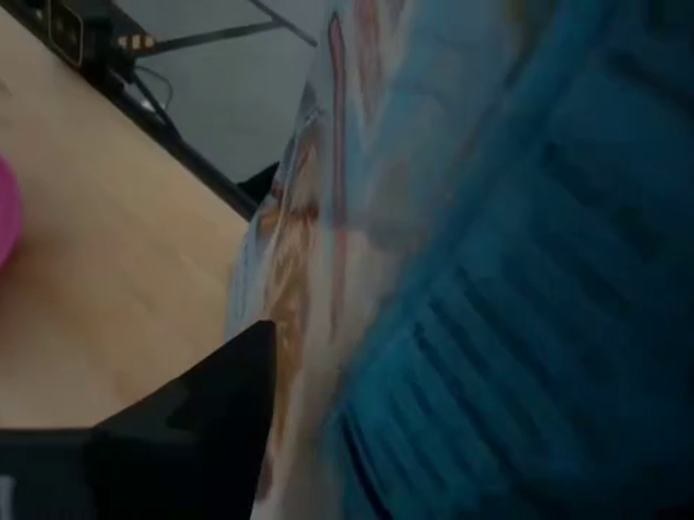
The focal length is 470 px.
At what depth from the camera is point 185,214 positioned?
34.2 centimetres

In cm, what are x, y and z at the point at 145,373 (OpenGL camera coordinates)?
(-11.5, -6.5, -26.0)

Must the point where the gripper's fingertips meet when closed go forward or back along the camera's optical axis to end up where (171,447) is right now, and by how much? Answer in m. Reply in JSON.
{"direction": "back", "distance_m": 0.058}

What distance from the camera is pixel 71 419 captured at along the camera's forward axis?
0.231 m

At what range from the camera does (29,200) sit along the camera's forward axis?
30.0 centimetres

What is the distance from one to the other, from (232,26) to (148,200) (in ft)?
7.824

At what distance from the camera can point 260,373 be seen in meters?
0.085

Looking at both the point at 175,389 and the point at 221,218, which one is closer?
the point at 175,389

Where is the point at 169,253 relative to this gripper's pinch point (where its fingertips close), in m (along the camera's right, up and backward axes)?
(-0.126, 0.025, -0.206)

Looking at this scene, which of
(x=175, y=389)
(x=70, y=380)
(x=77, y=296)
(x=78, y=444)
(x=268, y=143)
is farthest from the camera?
(x=268, y=143)

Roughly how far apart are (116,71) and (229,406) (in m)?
0.407

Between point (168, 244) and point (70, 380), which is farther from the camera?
point (168, 244)

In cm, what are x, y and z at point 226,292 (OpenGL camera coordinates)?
(-8.2, -2.2, -31.3)

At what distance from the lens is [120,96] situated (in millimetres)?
386

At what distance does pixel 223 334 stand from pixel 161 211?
0.109 meters

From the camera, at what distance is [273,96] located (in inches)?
83.22

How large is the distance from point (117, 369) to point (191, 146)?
0.680 ft

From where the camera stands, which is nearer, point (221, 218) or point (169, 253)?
point (169, 253)

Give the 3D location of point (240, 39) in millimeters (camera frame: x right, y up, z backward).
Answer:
(-536, 1106, -2322)

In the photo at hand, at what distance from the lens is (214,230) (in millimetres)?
343

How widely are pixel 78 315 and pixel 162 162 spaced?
0.151 metres

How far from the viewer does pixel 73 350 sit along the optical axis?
0.252 metres

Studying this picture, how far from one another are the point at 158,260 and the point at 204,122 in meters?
1.674

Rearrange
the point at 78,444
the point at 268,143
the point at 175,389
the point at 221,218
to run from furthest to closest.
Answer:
1. the point at 268,143
2. the point at 221,218
3. the point at 175,389
4. the point at 78,444

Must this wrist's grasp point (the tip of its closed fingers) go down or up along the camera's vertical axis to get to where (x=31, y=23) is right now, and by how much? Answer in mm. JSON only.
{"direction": "up", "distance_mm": 239}

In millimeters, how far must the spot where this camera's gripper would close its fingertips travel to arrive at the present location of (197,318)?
209

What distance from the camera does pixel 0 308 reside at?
0.250 metres
